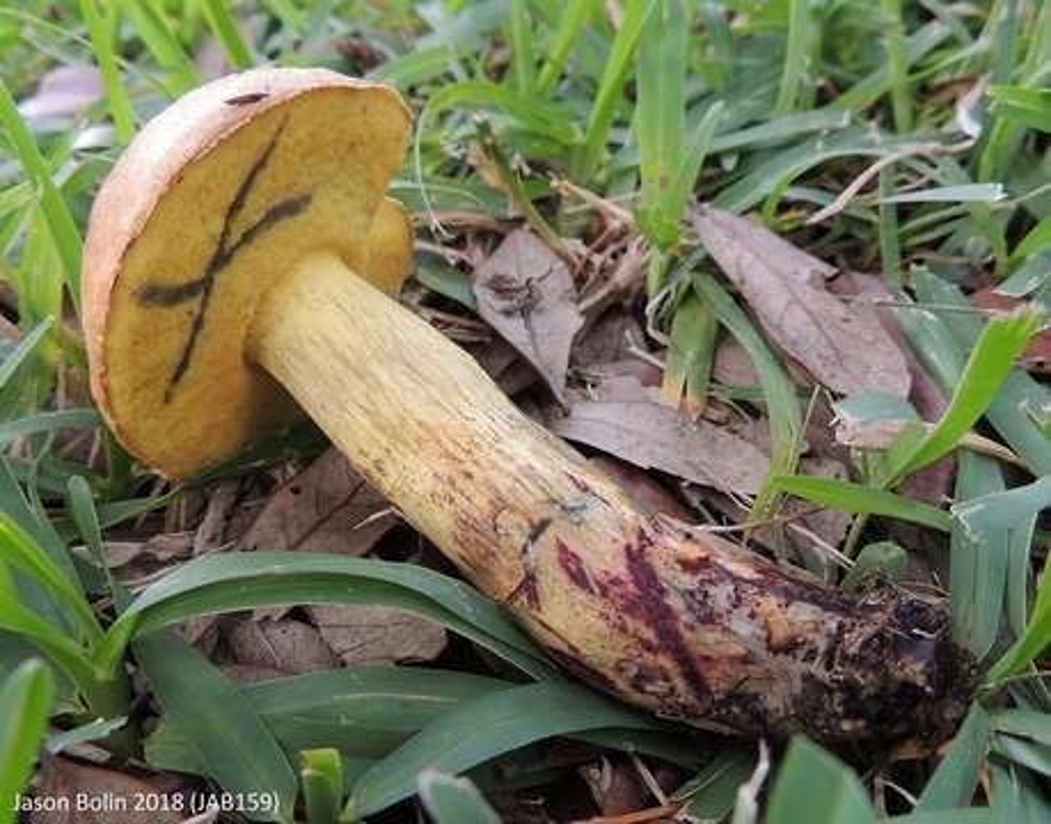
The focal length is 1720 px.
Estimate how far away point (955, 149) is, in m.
0.245
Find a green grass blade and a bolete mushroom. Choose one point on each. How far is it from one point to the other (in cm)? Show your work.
Green grass blade: pixel (319, 589), depth ≈ 18.8 cm
Bolete mushroom: pixel (415, 413), depth ≈ 19.9 cm
Gap across the image ≈ 2.2 cm
Depth gap = 19.9 - 18.8 = 1.1 cm
Straight-line distance = sqrt(gap across the image^2 + depth gap^2) = sqrt(2.2^2 + 1.1^2) = 2.5 cm
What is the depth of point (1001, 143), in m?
0.242
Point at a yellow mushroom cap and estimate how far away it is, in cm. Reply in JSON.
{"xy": [230, 248], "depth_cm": 20.0}
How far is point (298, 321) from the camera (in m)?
0.207
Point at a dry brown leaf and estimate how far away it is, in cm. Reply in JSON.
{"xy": [662, 438], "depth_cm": 21.5}
